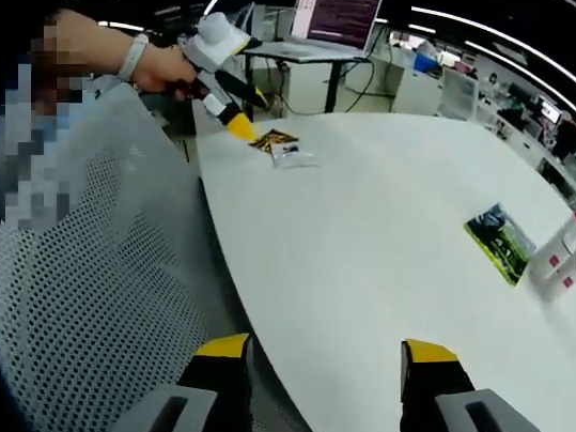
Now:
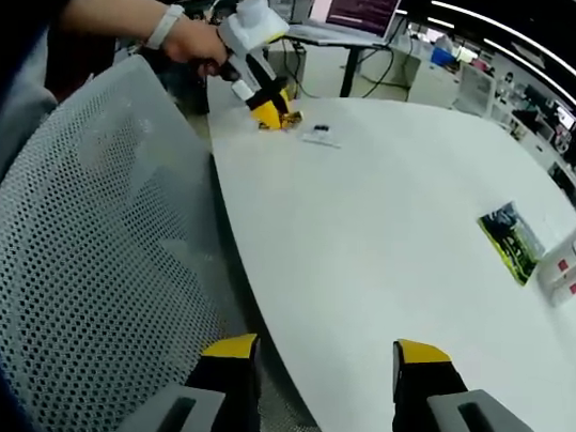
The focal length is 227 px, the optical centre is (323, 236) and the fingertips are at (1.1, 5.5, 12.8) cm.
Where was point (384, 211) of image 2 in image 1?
[369, 223]
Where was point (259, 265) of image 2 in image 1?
[249, 282]
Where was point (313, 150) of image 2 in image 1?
[298, 166]
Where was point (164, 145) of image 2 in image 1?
[152, 169]
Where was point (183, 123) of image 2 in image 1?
[170, 146]
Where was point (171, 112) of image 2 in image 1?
[158, 137]
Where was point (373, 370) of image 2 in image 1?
[368, 375]
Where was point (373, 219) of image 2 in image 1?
[359, 231]
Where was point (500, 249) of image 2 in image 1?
[489, 251]
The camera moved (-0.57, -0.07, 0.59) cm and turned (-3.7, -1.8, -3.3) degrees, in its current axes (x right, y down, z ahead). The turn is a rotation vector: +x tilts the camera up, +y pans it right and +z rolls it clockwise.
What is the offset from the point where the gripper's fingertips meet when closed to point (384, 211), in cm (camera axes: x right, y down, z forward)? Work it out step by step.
Same point in image 1: (369, 223)
Lens distortion: small
Without the rotation = (369, 223) rotated by (3.7, 1.8, 3.3) degrees = (378, 211)
Parallax in x = 378 - 384 = -6 px, too small to triangulate
Depth by eye ~ 23.7 cm
Right of the camera ~ 6.5 cm
Down from the camera ~ -2.7 cm
From the fingertips = (right, down, depth) - fingertips = (6.5, -2.7, 23.7) - (1.1, 5.5, 12.8) = (5.4, -8.2, 10.9) cm
Between the fingers? no
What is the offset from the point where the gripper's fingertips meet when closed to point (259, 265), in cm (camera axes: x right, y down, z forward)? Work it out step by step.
Same point in image 1: (249, 282)
Lens distortion: small
Without the rotation = (249, 282) rotated by (3.7, 1.8, 3.3) degrees = (255, 263)
Parallax in x = 255 - 259 = -4 px, too small to triangulate
Depth by eye ~ 17.8 cm
Right of the camera ~ -5.2 cm
Down from the camera ~ 2.4 cm
From the fingertips = (right, down, depth) - fingertips = (-5.2, 2.4, 17.8) - (1.1, 5.5, 12.8) = (-6.3, -3.1, 5.0) cm
Between the fingers? no
